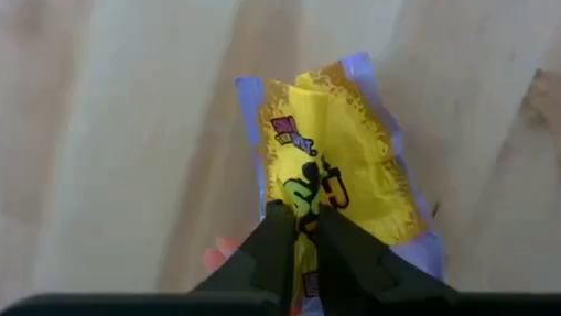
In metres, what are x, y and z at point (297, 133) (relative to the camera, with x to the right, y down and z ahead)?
(0.005, -0.007, 0.101)

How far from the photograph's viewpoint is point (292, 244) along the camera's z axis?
0.262 feet

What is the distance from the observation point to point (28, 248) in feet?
0.398

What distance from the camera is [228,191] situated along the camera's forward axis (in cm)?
11.6

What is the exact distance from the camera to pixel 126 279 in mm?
122

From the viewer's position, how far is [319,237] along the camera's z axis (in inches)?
3.46

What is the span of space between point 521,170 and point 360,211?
2.16 inches

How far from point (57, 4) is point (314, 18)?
79 millimetres

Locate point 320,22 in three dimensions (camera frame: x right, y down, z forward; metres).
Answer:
(0.012, -0.040, 0.106)

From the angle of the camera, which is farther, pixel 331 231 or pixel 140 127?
pixel 140 127

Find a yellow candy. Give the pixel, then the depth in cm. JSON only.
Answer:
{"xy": [338, 164], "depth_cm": 10.2}

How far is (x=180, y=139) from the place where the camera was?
11.3 centimetres

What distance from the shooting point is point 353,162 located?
10.2 centimetres

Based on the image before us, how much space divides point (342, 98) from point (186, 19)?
5.3 centimetres

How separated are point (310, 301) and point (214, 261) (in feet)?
0.127

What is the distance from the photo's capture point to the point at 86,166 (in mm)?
116

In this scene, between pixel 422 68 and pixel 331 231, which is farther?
pixel 422 68
